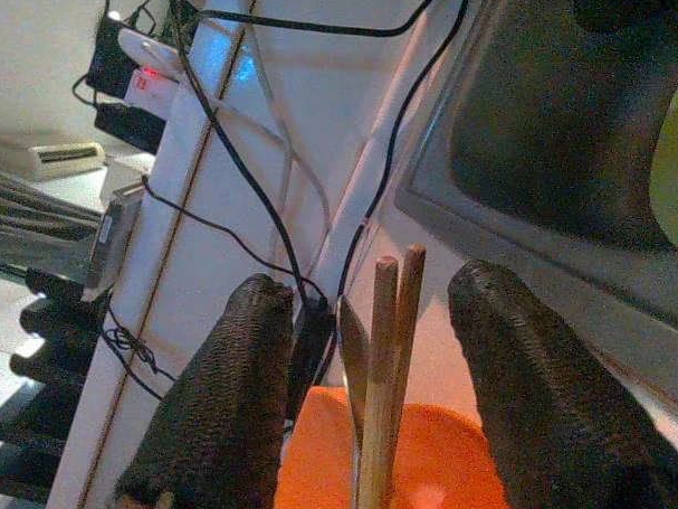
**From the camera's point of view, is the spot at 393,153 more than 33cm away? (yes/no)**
yes

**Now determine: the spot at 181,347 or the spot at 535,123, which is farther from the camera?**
spot at 181,347

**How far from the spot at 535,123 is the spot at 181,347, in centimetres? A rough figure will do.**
43

